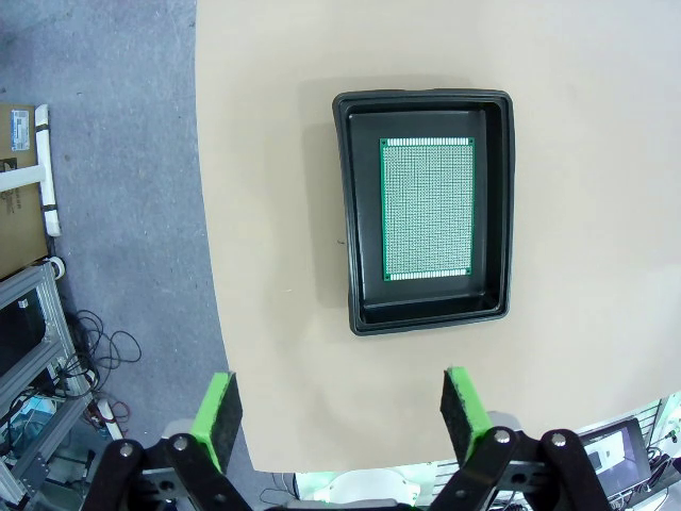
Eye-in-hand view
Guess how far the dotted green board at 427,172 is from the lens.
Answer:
30.3 centimeters.
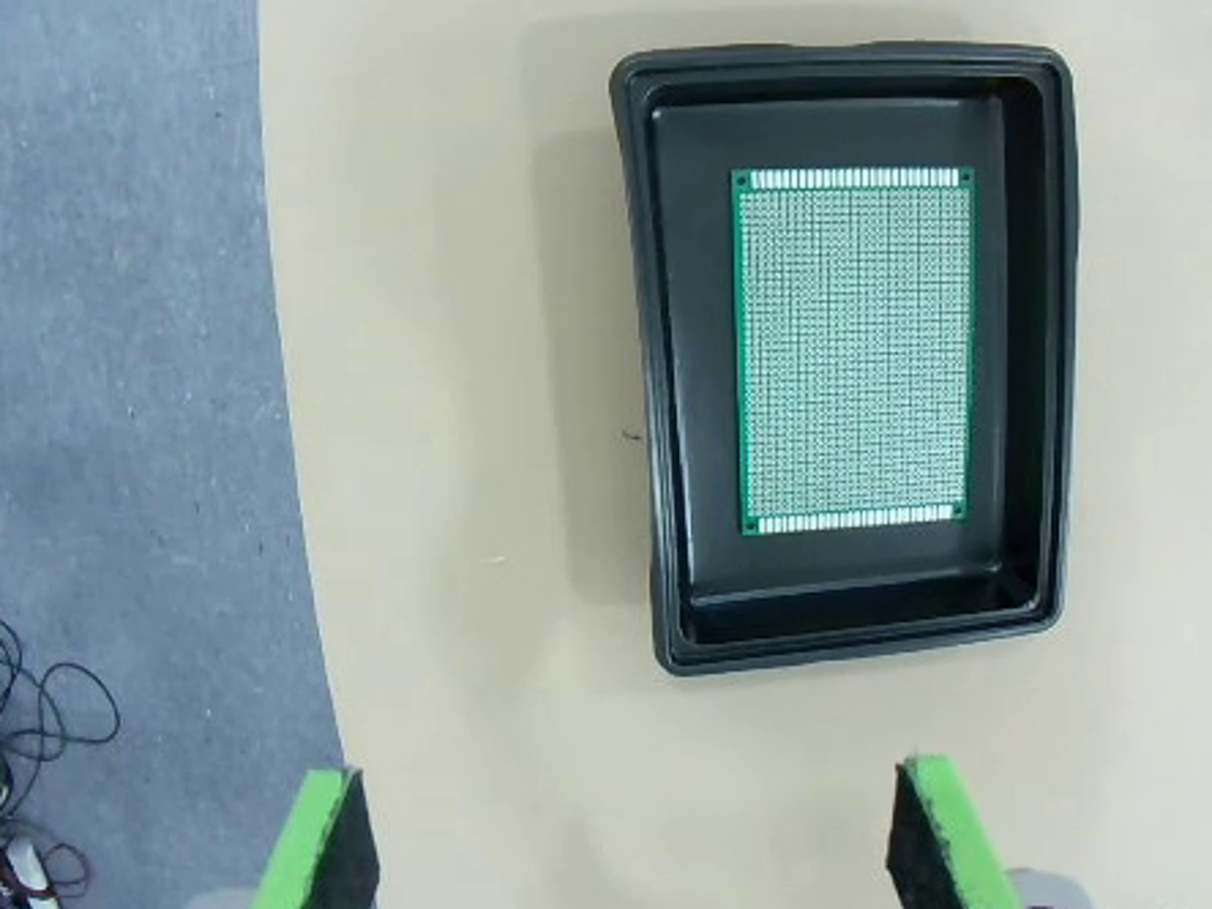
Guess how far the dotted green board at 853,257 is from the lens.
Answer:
30.3 centimeters.
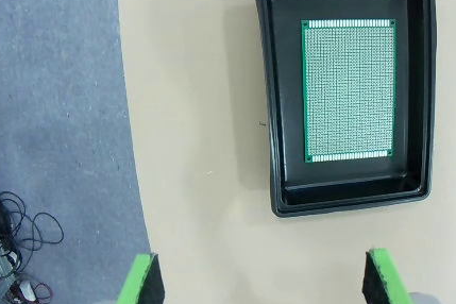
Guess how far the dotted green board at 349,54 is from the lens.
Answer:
30.3 centimeters.
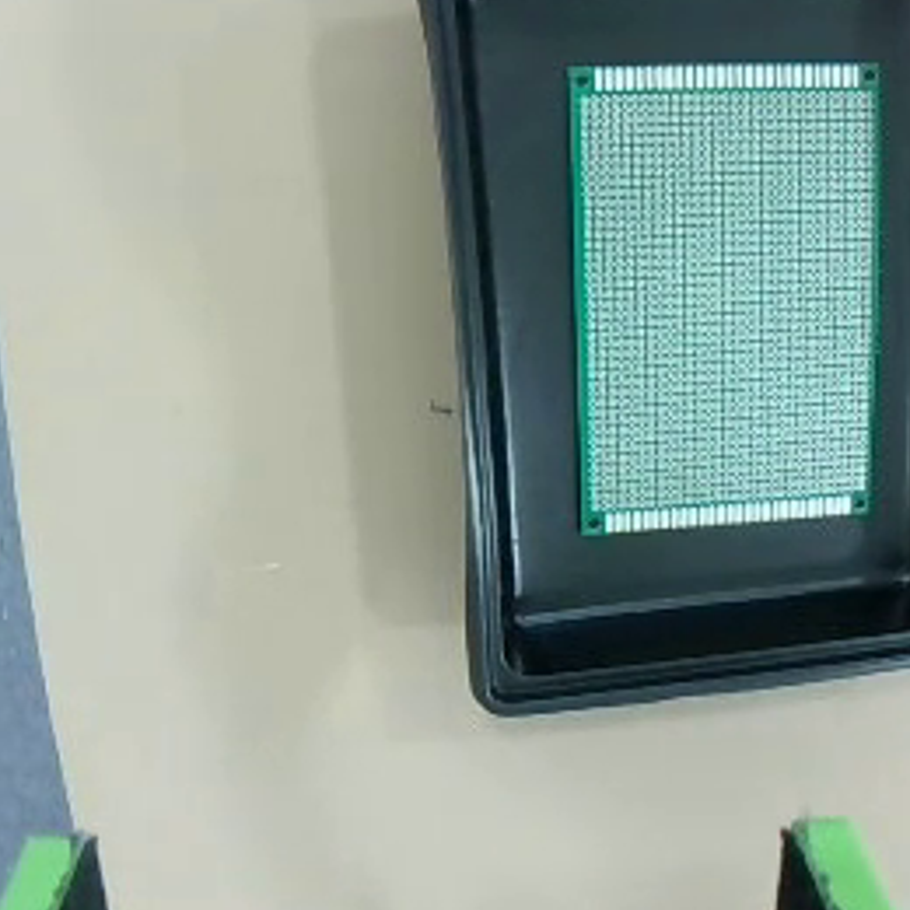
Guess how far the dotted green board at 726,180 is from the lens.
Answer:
30.3 centimeters.
